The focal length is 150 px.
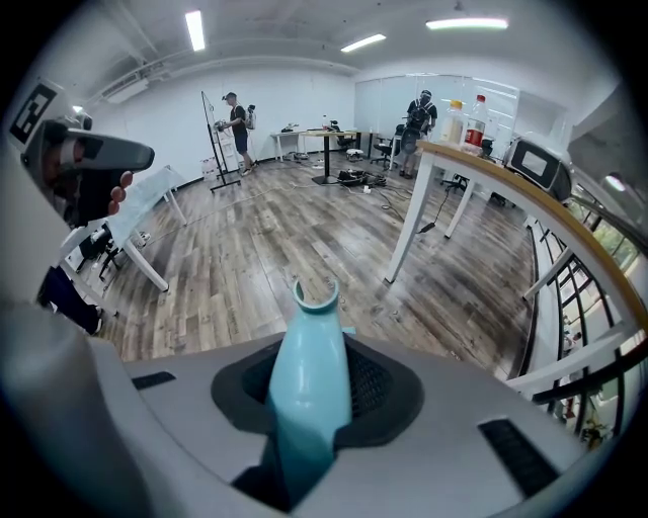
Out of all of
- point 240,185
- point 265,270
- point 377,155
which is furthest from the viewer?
point 377,155

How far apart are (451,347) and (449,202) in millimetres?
2148

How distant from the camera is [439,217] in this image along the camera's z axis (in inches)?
59.20

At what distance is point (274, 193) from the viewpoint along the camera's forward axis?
6.635ft

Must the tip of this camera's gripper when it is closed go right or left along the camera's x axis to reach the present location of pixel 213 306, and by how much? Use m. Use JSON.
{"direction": "left", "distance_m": 0.684}

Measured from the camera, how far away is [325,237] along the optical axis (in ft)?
4.136

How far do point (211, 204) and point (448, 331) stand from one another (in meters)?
2.988

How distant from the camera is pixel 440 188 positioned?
88.42 inches

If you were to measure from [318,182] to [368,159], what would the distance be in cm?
253.7

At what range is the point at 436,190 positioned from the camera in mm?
2143

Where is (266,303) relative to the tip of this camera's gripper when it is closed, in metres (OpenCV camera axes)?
(-0.319, 0.213, 0.744)

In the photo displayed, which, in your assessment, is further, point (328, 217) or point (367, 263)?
point (328, 217)

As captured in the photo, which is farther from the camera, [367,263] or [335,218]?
[335,218]

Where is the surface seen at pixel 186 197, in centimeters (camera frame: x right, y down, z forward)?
(-280.3, -124.1, 243.5)

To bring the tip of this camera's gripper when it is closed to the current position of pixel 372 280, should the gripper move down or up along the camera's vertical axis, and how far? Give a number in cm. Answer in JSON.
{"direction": "down", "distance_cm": 9.3}

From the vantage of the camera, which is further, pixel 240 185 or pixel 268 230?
pixel 240 185

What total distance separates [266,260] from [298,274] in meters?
0.287

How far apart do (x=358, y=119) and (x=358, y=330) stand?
18.947 ft

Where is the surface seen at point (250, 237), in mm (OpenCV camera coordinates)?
(-653, -186, 1312)

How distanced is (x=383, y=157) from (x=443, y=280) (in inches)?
148.05

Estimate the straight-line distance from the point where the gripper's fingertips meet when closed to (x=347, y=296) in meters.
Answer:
0.794

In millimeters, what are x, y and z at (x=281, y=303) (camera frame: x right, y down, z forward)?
(-233, 262, 850)

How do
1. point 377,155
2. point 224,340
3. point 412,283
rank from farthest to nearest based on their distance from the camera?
point 377,155
point 412,283
point 224,340

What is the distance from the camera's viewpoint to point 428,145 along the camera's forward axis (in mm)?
382

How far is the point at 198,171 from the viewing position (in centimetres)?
314.1

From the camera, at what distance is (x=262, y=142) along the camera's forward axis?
3.485 metres

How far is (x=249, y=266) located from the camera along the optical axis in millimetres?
1058
